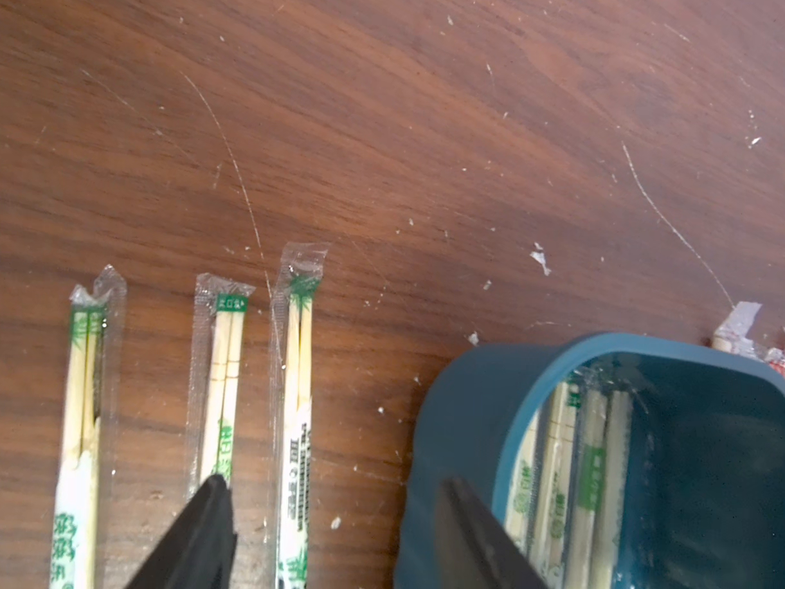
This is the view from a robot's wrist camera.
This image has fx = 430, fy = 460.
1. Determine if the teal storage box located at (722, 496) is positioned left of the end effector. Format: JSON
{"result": false}
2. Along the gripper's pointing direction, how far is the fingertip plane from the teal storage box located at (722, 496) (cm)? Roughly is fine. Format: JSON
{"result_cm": 7}
